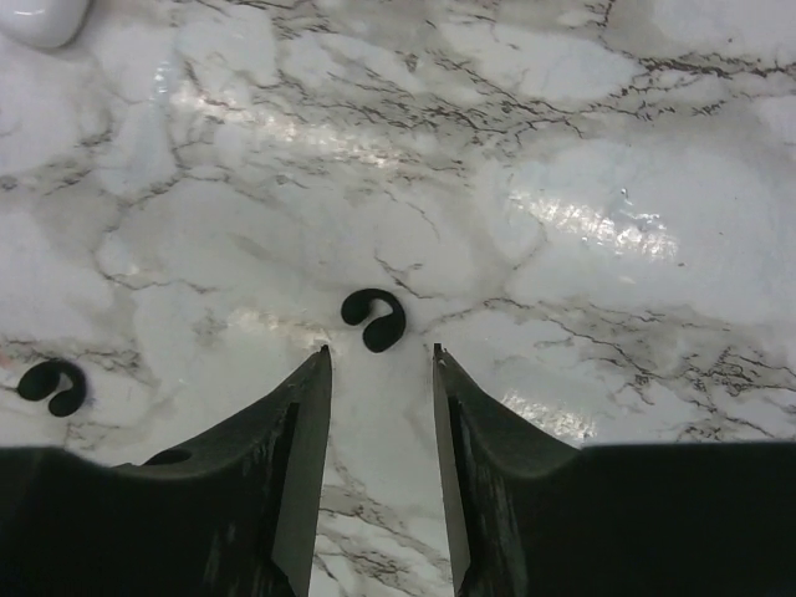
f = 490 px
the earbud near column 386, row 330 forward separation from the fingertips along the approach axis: 4.2 centimetres.
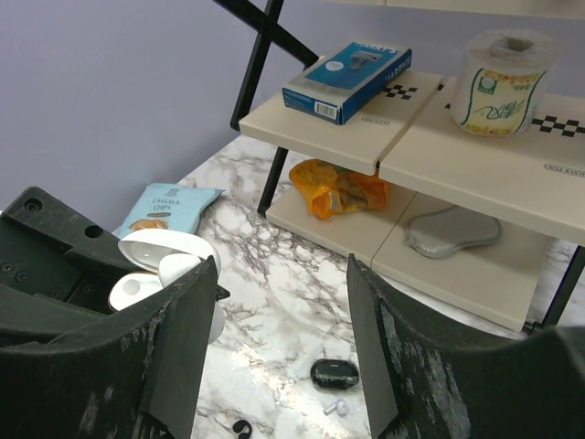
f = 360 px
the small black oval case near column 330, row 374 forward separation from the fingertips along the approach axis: 7.3 centimetres.
